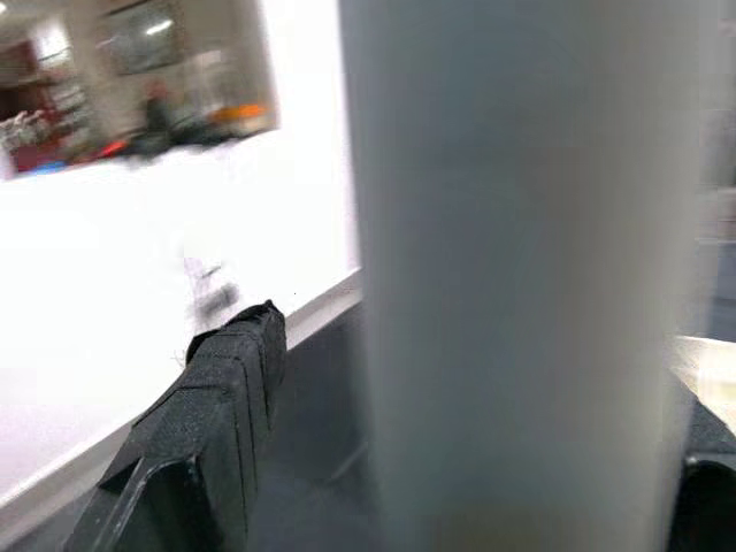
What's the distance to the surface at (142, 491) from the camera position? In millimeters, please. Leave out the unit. 58
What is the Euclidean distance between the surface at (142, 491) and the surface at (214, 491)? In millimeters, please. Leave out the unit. 10
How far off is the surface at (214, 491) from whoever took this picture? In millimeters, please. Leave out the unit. 65
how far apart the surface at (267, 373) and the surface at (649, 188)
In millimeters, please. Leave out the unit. 74
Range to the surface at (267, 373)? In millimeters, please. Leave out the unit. 95
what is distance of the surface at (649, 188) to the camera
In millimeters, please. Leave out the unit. 47
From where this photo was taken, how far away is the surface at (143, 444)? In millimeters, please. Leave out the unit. 64
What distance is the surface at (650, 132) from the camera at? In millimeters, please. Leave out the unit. 45
